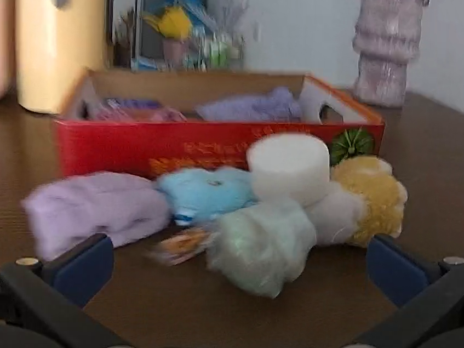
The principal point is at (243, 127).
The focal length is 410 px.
Q: With axes x right, y down, z forward, give the vector in centimetres that goes from the camera to the white foam disc.
A: (3.2, 2.1, 28.8)
Q: position of the small wrapper wrt camera, x right, y down, z forward, units centimetres?
A: (-4.4, 7.8, 28.8)
